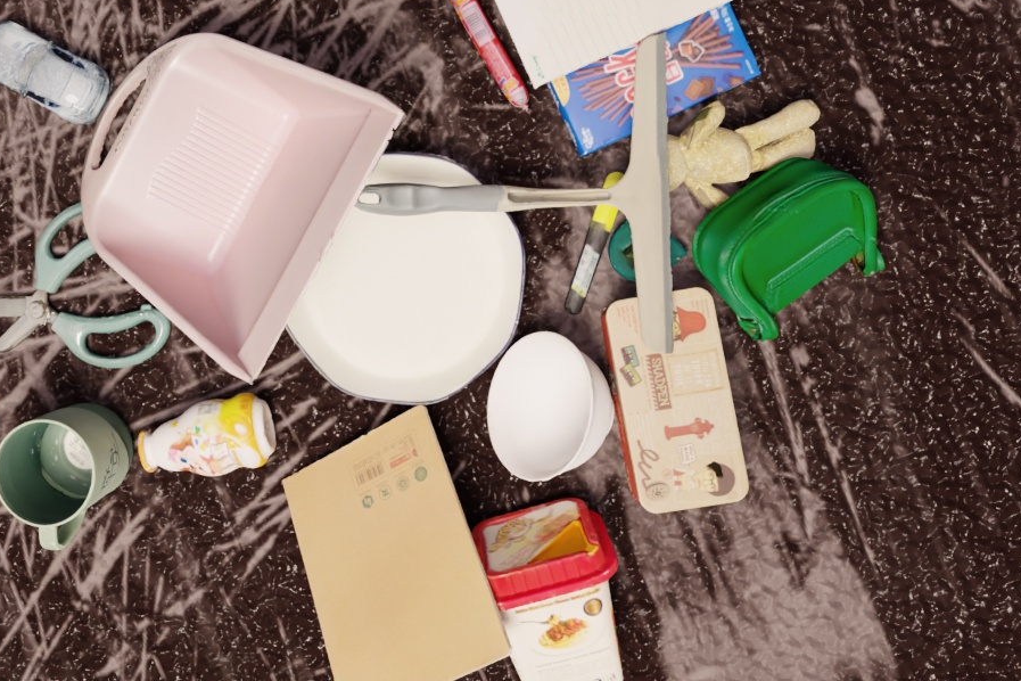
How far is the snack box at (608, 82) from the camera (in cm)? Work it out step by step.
Edge pixels: (563, 120), (746, 38)
Real size across the line of sight: about 16.3 cm
Size in the image = sqrt((746 - 563)^2 + (120 - 38)^2) = 201 px
Focal length: about 1040 px
Distance from the camera = focal length * real size / size in the image = 1040 * 16.3 / 201 = 84.3 cm
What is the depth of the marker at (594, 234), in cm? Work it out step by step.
Edge pixels: (619, 172), (573, 314)
Real size across the line of sight: about 12.4 cm
Size in the image = sqrt((619 - 573)^2 + (314 - 172)^2) = 149 px
Distance from the camera = focal length * real size / size in the image = 1040 * 12.4 / 149 = 86.6 cm
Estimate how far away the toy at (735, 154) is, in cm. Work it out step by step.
Edge pixels: (668, 183), (818, 106)
Real size across the line of sight: about 13.5 cm
Size in the image = sqrt((818 - 668)^2 + (183 - 106)^2) = 169 px
Distance from the camera = focal length * real size / size in the image = 1040 * 13.5 / 169 = 83.1 cm
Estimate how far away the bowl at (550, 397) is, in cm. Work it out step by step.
Edge pixels: (546, 331), (546, 481)
Real size across the line of sight: about 12.1 cm
Size in the image = 481 - 331 = 150 px
Distance from the camera = focal length * real size / size in the image = 1040 * 12.1 / 150 = 83.9 cm
